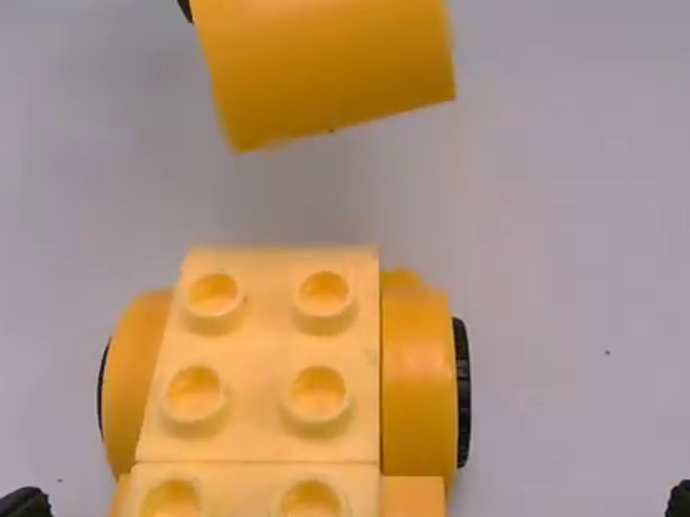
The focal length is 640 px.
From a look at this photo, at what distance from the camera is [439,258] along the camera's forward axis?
0.153 metres

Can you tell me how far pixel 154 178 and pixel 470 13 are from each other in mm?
127

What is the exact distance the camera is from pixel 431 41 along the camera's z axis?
8.6 centimetres

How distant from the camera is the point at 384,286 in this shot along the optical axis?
0.356 ft

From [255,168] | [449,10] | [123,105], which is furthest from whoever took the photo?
[449,10]

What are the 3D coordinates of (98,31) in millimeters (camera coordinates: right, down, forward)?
(-89, -81, 233)

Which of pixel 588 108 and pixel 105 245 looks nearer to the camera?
pixel 105 245

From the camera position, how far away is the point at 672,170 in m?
0.170

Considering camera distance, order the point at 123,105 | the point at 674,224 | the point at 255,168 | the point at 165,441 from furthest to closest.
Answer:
the point at 123,105
the point at 255,168
the point at 674,224
the point at 165,441

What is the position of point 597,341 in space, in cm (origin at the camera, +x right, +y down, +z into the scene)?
(5.5, 1.8, 13.5)

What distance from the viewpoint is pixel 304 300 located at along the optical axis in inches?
3.81

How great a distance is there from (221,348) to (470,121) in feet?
0.401

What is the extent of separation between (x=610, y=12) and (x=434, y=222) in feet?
0.405

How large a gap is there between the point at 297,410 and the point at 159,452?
1.9 centimetres

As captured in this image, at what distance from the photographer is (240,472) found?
80 millimetres

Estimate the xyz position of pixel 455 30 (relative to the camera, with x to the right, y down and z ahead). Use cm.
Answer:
(3.8, -7.9, 22.2)

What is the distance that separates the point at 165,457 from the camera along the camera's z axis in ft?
0.266

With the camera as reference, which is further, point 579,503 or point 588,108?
point 588,108

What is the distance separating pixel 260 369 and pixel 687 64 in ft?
0.597

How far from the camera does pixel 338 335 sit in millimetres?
93

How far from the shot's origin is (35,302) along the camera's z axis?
0.151m

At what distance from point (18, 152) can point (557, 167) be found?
0.154 m

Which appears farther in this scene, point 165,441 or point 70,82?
point 70,82
